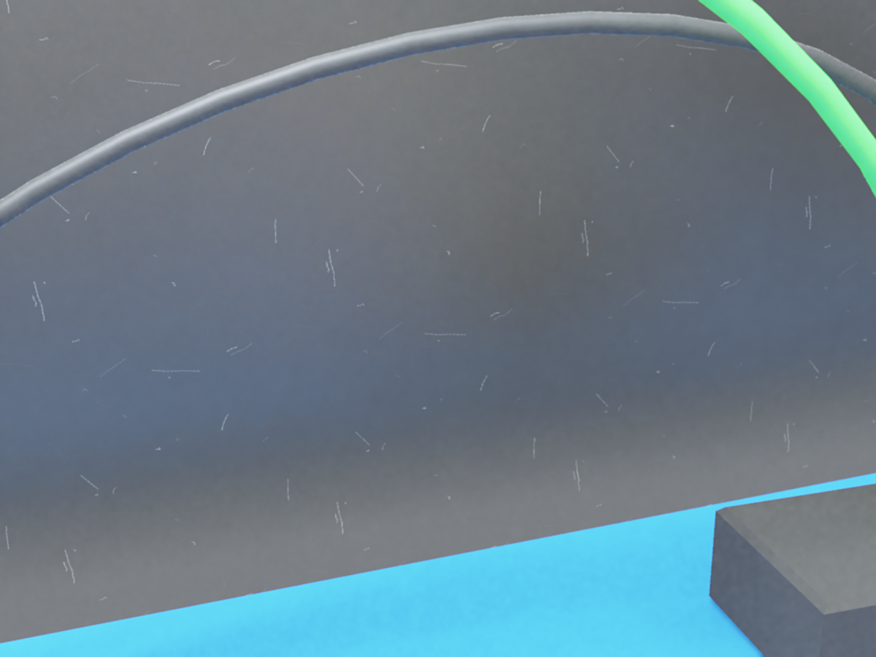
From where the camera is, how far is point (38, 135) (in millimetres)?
394

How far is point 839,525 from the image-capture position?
37.9 cm

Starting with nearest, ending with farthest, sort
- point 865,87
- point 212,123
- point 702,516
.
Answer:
1. point 865,87
2. point 212,123
3. point 702,516

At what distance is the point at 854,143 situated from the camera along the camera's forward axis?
30.2 cm

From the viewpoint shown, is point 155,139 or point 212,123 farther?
point 212,123

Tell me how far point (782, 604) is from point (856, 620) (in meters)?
0.022

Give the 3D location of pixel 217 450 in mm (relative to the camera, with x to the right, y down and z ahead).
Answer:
(-74, 41, 448)

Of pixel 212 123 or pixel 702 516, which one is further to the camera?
pixel 702 516

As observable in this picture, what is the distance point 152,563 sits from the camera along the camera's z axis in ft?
1.488

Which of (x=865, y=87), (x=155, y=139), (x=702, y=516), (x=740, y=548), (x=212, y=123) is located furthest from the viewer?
(x=702, y=516)

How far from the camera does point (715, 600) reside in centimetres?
39.8

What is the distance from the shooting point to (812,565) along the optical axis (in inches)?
14.11

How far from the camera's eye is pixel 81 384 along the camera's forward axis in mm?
424

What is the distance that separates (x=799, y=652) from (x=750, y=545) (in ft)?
0.110

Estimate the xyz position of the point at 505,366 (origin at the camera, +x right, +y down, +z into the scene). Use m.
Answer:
(0.024, 0.013, 0.477)

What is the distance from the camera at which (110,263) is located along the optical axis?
41.5 centimetres

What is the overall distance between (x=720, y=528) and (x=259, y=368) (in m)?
0.159

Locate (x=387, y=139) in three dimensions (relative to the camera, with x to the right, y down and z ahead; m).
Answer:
(-0.016, -0.061, 0.433)

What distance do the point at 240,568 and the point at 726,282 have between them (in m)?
0.207

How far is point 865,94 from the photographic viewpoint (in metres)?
0.318

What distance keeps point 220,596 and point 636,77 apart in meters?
0.231

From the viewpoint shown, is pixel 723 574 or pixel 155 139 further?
pixel 723 574

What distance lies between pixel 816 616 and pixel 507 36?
16.8 centimetres
